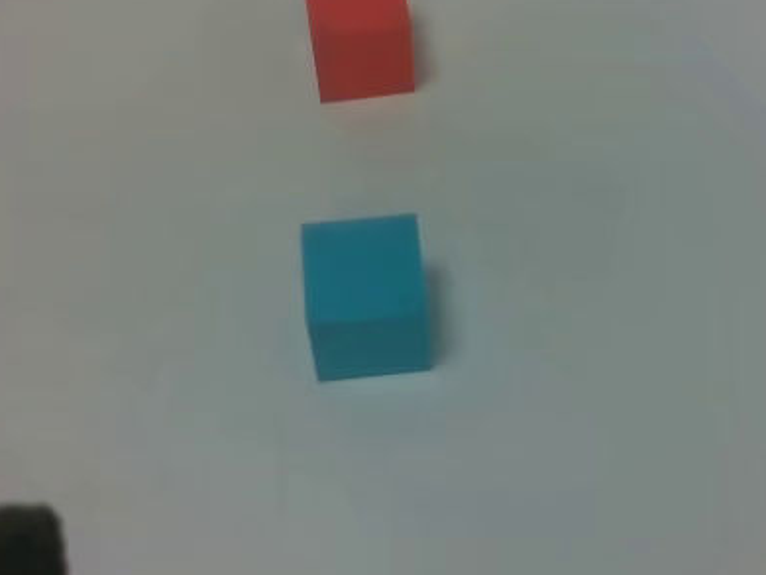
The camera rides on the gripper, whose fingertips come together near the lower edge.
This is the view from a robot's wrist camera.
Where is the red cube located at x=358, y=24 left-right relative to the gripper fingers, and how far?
In the left-right direction, the red cube located at x=358, y=24 is displaced from the claw by 0.028 m left.
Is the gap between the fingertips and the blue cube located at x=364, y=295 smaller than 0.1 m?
No.
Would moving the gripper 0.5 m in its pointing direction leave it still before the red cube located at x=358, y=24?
No.
